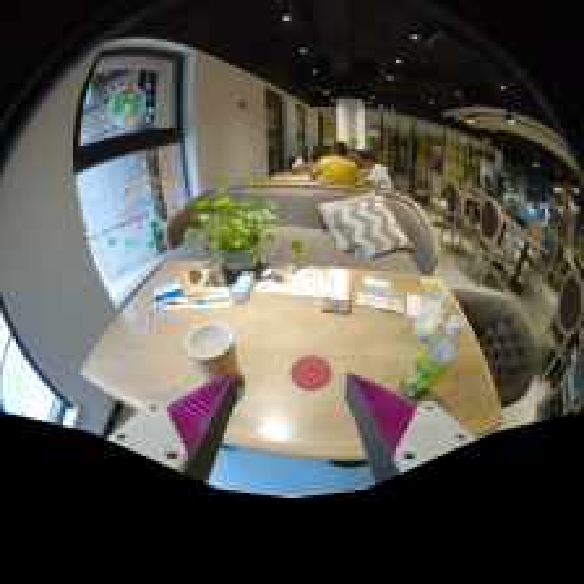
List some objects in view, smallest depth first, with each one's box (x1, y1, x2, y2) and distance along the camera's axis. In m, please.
green plastic bottle: [402, 315, 464, 402], 0.305 m
white paper cup: [185, 323, 240, 381], 0.438 m
red round coaster: [292, 357, 331, 391], 0.470 m
small white box: [232, 271, 256, 305], 0.652 m
small white box: [321, 269, 352, 313], 0.656 m
green potted plant: [182, 188, 279, 276], 0.670 m
blue tissue pack: [154, 279, 182, 302], 0.677 m
small white box: [362, 276, 391, 295], 0.695 m
gray chevron pillow: [334, 198, 412, 258], 1.323 m
gray sofa: [164, 180, 441, 274], 1.600 m
wooden chair: [441, 180, 480, 250], 2.501 m

